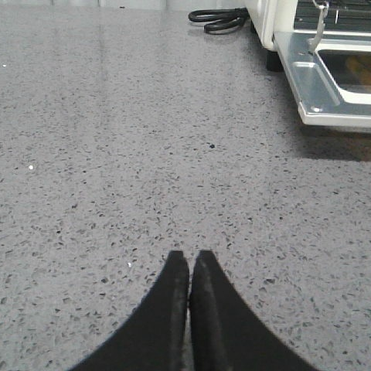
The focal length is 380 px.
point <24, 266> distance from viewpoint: 0.176 m
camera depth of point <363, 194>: 0.224 m
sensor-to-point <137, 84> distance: 0.348 m
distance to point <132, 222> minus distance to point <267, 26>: -0.146 m
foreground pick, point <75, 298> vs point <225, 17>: point <75, 298>
